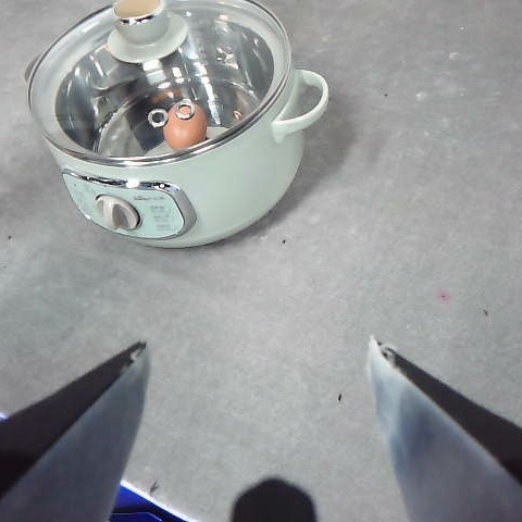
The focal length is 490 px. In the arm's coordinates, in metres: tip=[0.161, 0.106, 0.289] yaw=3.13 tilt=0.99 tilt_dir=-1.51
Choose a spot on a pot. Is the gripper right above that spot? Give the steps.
Pot: pixel (226, 196)
Spot straight below the gripper: (300, 513)
Gap right in the image ≈ -0.055 m
Gap up in the image ≈ 0.235 m
Image right, in the arm's axes = (cos(yaw), sin(yaw)) = (cos(3.13), sin(3.13)) = (-1.000, 0.012)
Image up, in the arm's axes = (-sin(yaw), cos(yaw)) = (-0.012, -1.000)
Move = gap right × image right + gap up × image up = -0.055 × (-1.000, 0.012) + 0.235 × (-0.012, -1.000) = (0.052, -0.236) m
Goal = tip + move = (0.161, 0.106) + (0.052, -0.236) = (0.213, -0.130) m
Length of the move = √(0.052² + (-0.236)²) = 0.242 m
Lined up (within 0.02 m)? 0.242 ≥ 0.02, so no
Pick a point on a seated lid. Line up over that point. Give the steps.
Seated lid: pixel (159, 82)
Spot straight below the gripper: (300, 513)
Gap right in the image ≈ -0.133 m
Gap up in the image ≈ 0.388 m
Image right, in the arm's axes = (cos(yaw), sin(yaw)) = (cos(3.13), sin(3.13)) = (-1.000, 0.012)
Image up, in the arm's axes = (-sin(yaw), cos(yaw)) = (-0.012, -1.000)
Move = gap right × image right + gap up × image up = -0.133 × (-1.000, 0.012) + 0.388 × (-0.012, -1.000) = (0.128, -0.390) m
Goal = tip + move = (0.161, 0.106) + (0.128, -0.390) = (0.289, -0.284) m
Length of the move = √(0.128² + (-0.390)²) = 0.410 m
Lined up before moving (within 0.02 m)? 0.410 ≥ 0.02, so no
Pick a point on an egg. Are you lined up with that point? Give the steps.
Egg: pixel (186, 126)
Spot straight below the gripper: (300, 513)
Gap right in the image ≈ -0.094 m
Gap up in the image ≈ 0.308 m
Image right, in the arm's axes = (cos(yaw), sin(yaw)) = (cos(3.13), sin(3.13)) = (-1.000, 0.012)
Image up, in the arm's axes = (-sin(yaw), cos(yaw)) = (-0.012, -1.000)
Move = gap right × image right + gap up × image up = -0.094 × (-1.000, 0.012) + 0.308 × (-0.012, -1.000) = (0.090, -0.309) m
Goal = tip + move = (0.161, 0.106) + (0.090, -0.309) = (0.251, -0.203) m
Length of the move = √(0.090² + (-0.309)²) = 0.322 m
Lined up (within 0.02 m)? 0.322 ≥ 0.02, so no
